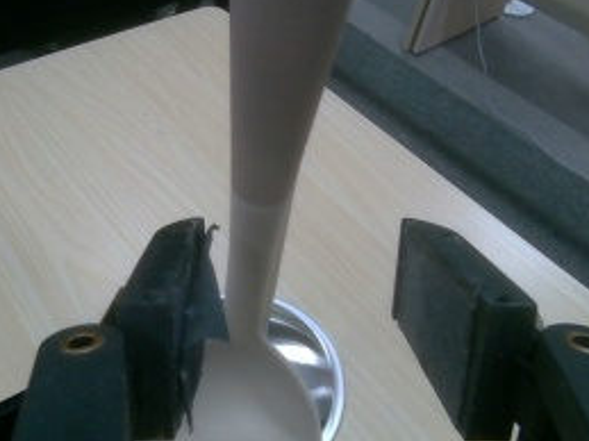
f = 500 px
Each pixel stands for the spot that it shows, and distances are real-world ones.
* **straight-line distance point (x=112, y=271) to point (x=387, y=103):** 1441 mm.
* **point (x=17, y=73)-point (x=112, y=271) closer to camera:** Point (x=112, y=271).
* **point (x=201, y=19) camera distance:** 664 mm.
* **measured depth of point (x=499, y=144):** 1645 mm.
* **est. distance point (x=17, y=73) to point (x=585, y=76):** 2060 mm.
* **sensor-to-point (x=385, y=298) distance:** 429 mm.
